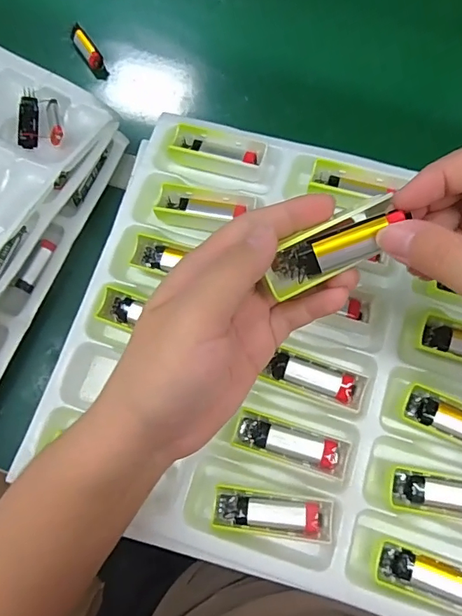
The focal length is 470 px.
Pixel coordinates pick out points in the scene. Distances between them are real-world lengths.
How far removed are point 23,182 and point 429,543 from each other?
44.6 centimetres

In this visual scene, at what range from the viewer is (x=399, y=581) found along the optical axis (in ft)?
0.99

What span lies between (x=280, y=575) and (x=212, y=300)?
20.7 cm

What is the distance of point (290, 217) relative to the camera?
243 millimetres

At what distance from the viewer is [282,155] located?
1.264 ft

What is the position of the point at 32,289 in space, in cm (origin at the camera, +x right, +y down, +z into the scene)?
(-19.5, -1.8, 46.0)

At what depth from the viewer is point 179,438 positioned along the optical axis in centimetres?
22.7

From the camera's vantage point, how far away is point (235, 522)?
31.3 centimetres

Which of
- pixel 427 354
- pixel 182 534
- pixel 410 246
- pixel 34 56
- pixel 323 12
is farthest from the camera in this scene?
pixel 323 12

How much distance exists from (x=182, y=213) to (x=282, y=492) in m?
0.22

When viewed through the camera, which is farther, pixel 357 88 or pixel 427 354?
pixel 357 88

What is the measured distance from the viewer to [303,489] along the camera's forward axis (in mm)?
317

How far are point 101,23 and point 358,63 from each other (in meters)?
0.38

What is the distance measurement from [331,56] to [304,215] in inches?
23.03

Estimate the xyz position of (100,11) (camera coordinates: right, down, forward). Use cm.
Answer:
(-17.4, -39.8, 62.7)

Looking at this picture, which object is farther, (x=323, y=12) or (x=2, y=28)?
(x=323, y=12)

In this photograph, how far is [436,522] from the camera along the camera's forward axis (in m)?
0.31

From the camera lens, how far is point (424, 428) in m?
0.33

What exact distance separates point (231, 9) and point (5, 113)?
379 millimetres

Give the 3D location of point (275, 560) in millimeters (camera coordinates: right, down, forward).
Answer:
(29, 166, 307)

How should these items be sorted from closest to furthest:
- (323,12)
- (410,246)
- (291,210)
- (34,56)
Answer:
(410,246) → (291,210) → (34,56) → (323,12)

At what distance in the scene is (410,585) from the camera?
30.0 centimetres

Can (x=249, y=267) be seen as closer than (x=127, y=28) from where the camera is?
Yes
